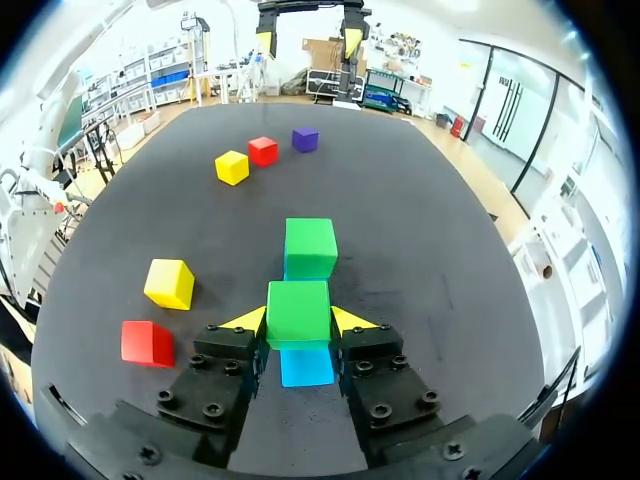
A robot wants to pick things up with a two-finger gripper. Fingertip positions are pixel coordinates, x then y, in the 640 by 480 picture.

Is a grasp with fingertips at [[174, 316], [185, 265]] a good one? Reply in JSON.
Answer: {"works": true}

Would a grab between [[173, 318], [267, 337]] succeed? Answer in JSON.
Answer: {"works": false, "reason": "finger_hits_object"}

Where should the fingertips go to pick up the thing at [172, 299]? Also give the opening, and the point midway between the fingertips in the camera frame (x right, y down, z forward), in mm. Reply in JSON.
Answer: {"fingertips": [[142, 285], [214, 294]], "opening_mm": 74, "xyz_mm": [-108, 47, 144]}

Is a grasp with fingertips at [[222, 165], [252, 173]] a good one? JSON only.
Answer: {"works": true}

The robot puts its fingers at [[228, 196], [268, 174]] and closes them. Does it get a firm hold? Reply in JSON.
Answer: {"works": false, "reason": "misses"}

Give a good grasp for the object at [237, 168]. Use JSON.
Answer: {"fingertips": [[215, 182], [254, 164]]}

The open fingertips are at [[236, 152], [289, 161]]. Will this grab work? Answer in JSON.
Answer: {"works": true}

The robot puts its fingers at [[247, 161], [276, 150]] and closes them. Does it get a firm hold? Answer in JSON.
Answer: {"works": true}

